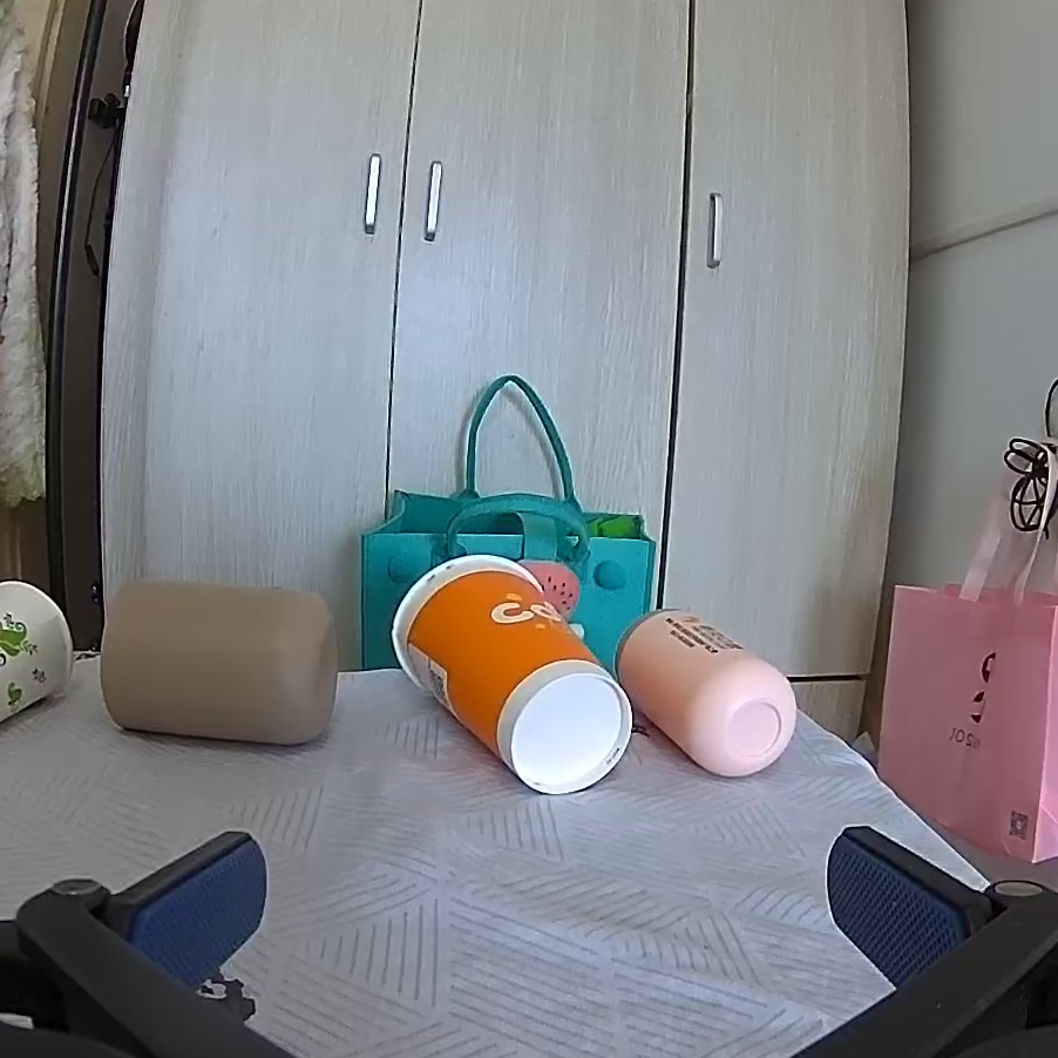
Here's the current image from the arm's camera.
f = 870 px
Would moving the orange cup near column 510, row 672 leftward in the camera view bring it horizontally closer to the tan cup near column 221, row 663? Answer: yes
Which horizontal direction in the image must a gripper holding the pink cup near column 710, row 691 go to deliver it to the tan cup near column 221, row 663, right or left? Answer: left
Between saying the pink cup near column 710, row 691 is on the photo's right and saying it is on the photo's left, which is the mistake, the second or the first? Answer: the second
